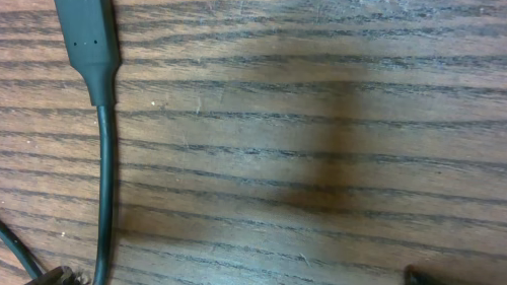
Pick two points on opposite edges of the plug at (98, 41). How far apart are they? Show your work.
True size ≈ 1.4 cm
Endpoints: (66, 48), (116, 38)
Size in the image = √((116 - 66)² + (48 - 38)²) = 51 px
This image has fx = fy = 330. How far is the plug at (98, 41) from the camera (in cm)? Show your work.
Distance = focal length × true size / size in the image = 330 × 1.4 / 51 = 9.1 cm
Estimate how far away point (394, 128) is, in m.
0.089
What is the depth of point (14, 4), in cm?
10.4
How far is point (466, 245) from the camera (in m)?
0.091
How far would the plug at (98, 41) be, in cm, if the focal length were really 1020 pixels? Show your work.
Distance = focal length × true size / size in the image = 1020 × 1.4 / 51 = 28.0 cm
